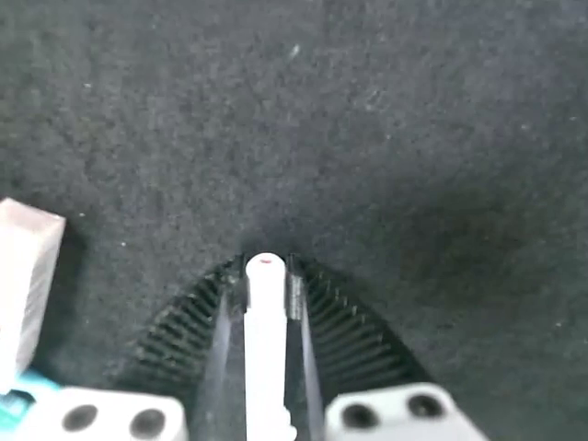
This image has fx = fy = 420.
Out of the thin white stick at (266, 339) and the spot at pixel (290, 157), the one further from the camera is the thin white stick at (266, 339).
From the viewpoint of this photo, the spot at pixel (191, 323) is 10.1 cm away.
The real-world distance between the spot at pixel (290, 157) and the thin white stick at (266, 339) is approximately 5.9 cm.
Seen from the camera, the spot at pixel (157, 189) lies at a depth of 11.2 cm.
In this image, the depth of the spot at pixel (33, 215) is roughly 11.6 cm.
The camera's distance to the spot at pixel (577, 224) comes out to 11.1 cm.
